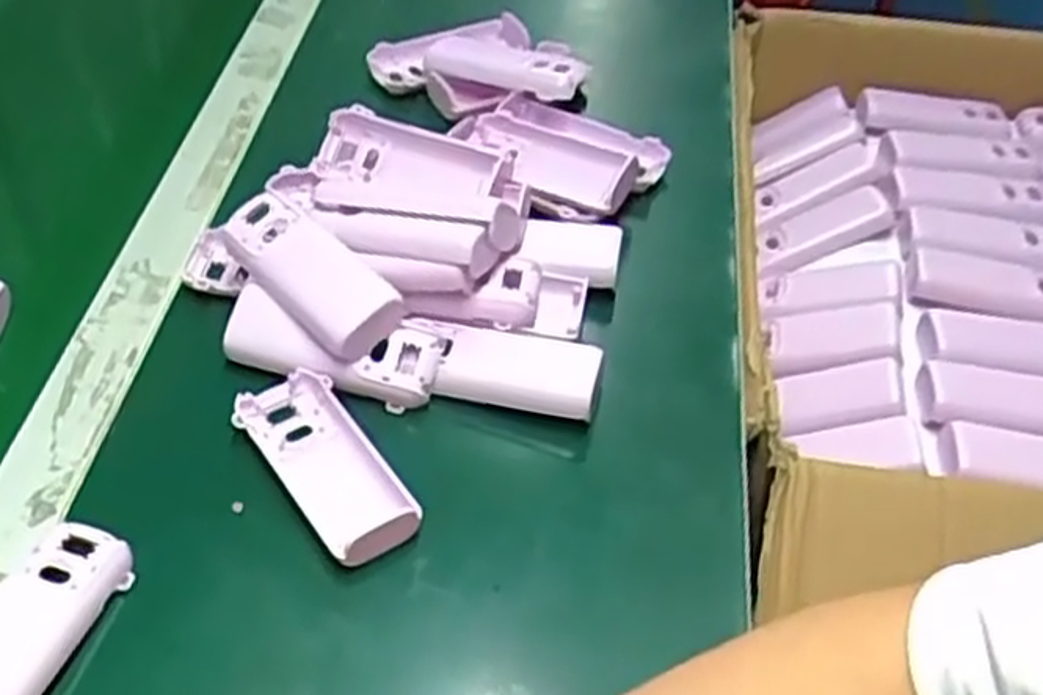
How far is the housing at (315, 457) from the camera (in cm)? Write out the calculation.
Edges: (268, 388), (388, 552)
Real size: about 9.3 cm
Size in pixels = sqrt((388 - 268)^2 + (552 - 388)^2) = 203 px
Focal length: about 1080 px
Distance from the camera = focal length * real size / size in pixels = 1080 * 9.3 / 203 = 49.5 cm
